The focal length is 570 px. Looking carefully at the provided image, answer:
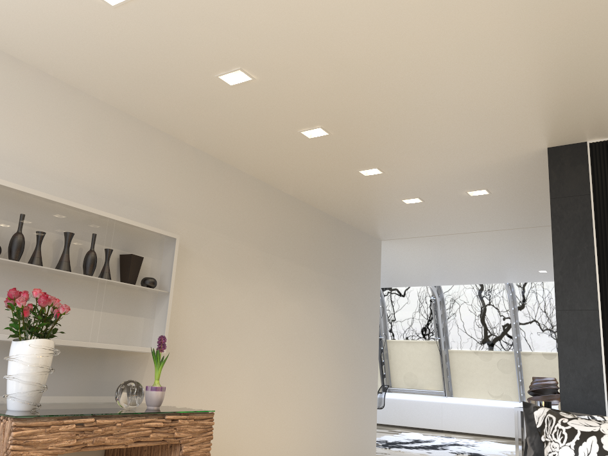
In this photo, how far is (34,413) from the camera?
9.45 ft

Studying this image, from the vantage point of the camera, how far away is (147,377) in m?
4.37

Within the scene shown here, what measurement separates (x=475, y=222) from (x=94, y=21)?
491 cm

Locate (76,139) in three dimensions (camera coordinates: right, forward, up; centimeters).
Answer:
(-160, 404, 62)

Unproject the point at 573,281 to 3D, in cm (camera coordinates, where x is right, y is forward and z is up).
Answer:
(200, 421, -40)

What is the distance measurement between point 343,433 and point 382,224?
101 inches

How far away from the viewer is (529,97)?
3792 mm

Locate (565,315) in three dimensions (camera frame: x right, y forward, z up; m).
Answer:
(1.93, 4.18, -0.65)

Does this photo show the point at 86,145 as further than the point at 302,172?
No

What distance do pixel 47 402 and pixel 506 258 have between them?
682 centimetres

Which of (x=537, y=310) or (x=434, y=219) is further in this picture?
(x=537, y=310)

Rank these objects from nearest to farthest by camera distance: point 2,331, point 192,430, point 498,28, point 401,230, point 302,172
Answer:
point 498,28 < point 2,331 < point 192,430 < point 302,172 < point 401,230

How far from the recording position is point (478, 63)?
3.43 m

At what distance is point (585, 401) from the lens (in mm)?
3976

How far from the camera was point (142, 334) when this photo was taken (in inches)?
163

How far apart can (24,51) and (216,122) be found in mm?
1415

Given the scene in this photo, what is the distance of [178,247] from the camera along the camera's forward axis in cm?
476

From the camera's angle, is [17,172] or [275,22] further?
[17,172]

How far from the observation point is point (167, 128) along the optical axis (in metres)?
4.66

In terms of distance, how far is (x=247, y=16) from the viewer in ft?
10.3

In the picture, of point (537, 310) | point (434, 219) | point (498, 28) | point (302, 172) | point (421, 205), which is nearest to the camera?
point (498, 28)

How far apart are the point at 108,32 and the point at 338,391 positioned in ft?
15.6

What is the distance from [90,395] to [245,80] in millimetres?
2400
